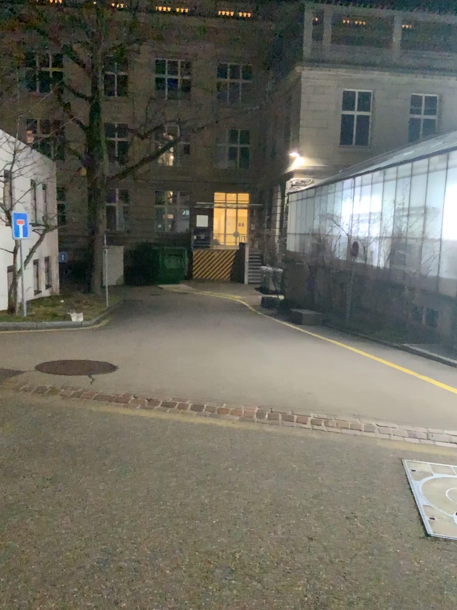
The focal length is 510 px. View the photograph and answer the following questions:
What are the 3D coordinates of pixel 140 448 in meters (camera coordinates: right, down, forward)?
(-0.69, 1.18, 3.99)

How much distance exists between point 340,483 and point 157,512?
1329 mm

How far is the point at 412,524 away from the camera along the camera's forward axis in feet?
10.2

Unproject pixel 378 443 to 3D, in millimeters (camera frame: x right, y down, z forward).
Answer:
(1292, 1240, 4340)

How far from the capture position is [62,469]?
3545mm

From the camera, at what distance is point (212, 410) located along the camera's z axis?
16.1 ft

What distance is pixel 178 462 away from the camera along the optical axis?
379cm

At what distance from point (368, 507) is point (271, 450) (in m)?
1.01

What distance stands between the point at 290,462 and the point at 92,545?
1694 mm

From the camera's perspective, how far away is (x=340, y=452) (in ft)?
13.5

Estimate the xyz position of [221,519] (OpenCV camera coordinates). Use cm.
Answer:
(-4, 133, 305)

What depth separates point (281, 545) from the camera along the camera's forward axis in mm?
2822

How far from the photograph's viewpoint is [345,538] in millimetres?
2924

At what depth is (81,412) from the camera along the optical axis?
183 inches

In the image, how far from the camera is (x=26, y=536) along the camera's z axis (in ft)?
9.04
